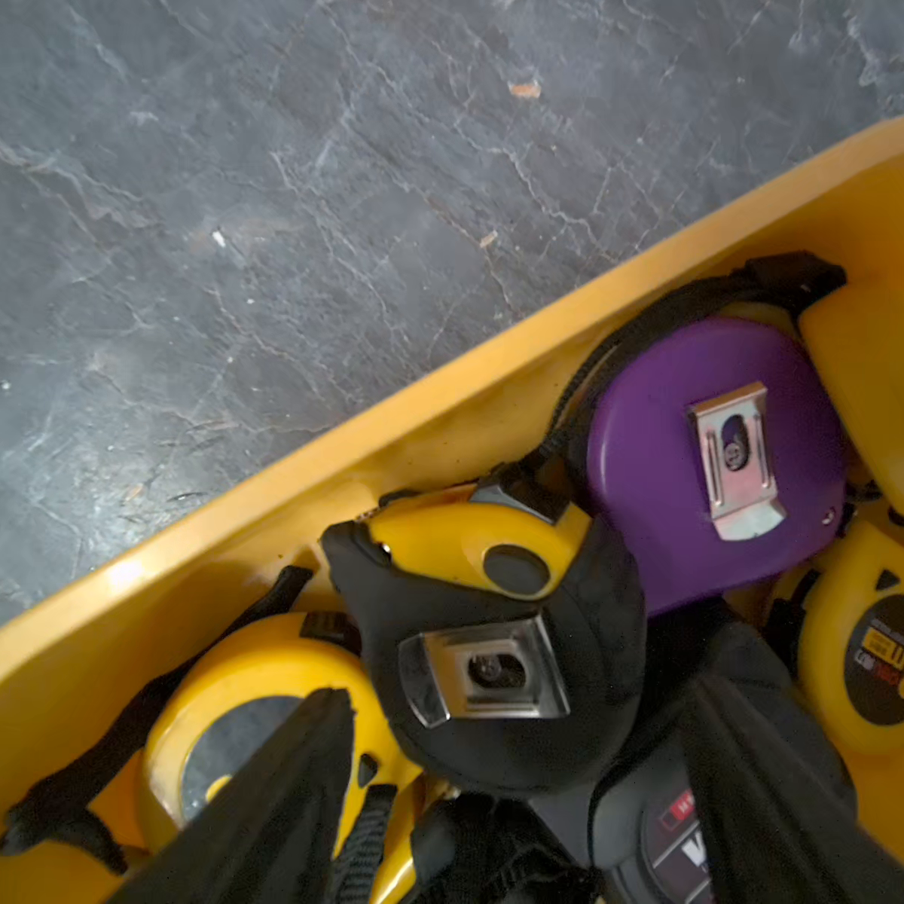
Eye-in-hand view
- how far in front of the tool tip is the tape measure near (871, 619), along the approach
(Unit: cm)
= 4.2
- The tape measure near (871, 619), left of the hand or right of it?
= right
